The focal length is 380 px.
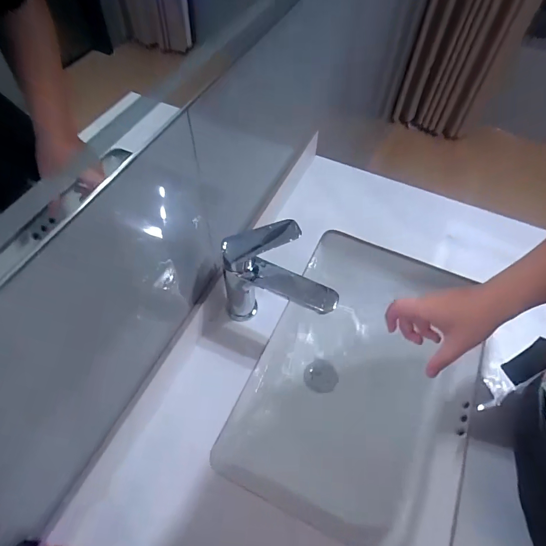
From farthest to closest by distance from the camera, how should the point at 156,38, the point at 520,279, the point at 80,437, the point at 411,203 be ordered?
the point at 156,38
the point at 411,203
the point at 80,437
the point at 520,279

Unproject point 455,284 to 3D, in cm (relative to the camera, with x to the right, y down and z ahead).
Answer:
(32.2, 2.0, 67.0)

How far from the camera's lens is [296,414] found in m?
0.647

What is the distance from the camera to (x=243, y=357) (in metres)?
0.558

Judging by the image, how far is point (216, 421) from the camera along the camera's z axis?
52.9 cm

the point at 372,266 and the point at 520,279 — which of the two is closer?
the point at 520,279

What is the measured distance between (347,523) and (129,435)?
12.49 inches

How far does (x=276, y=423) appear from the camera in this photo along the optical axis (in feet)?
2.063

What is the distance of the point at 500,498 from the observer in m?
0.464

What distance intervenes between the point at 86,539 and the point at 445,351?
477 millimetres

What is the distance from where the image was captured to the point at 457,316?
458 millimetres

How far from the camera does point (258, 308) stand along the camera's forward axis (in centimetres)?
60.9

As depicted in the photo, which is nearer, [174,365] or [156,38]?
[174,365]

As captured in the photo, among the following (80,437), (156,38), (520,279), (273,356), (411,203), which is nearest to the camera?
(520,279)

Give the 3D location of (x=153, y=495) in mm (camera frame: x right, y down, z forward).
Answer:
(-151, 281, 480)

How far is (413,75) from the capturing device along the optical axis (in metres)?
2.167

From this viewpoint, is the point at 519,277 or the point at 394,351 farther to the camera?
the point at 394,351

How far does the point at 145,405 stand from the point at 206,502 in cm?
15.4

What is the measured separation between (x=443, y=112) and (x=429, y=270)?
189.6cm

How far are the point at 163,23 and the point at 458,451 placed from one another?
6.328 feet

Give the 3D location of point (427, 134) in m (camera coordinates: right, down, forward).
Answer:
(0.884, -0.790, 2.171)

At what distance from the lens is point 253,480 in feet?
1.712

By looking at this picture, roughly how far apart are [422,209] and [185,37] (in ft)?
5.355
